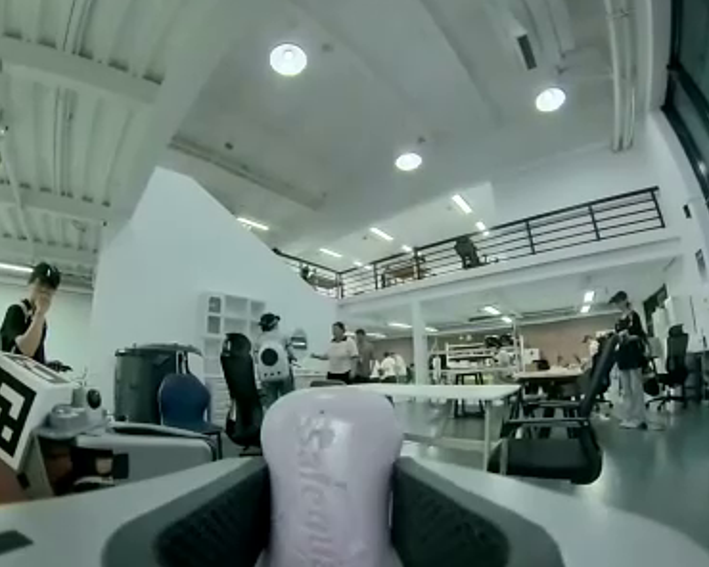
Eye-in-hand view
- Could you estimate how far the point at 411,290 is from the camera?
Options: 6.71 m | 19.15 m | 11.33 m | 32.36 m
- 6.71 m
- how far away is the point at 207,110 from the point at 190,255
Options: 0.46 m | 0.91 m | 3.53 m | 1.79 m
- 3.53 m
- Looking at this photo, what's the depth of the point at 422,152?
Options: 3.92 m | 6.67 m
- 6.67 m
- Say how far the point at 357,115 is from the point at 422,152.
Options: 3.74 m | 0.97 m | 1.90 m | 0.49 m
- 1.90 m
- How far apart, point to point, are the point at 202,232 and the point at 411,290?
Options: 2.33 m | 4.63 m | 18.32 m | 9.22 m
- 4.63 m
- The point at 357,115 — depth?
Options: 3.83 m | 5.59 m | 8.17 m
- 5.59 m
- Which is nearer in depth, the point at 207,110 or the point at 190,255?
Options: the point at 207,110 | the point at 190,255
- the point at 190,255
